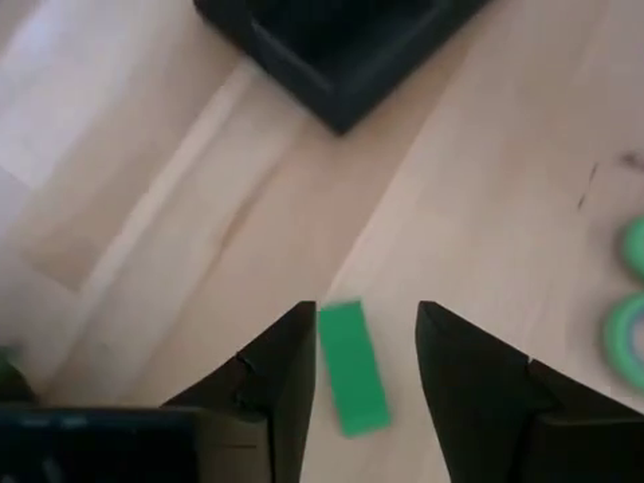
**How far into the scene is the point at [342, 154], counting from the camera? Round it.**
19 cm, roughly.

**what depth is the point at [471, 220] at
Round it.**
Maybe 18 cm.

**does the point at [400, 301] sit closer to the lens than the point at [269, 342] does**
nope

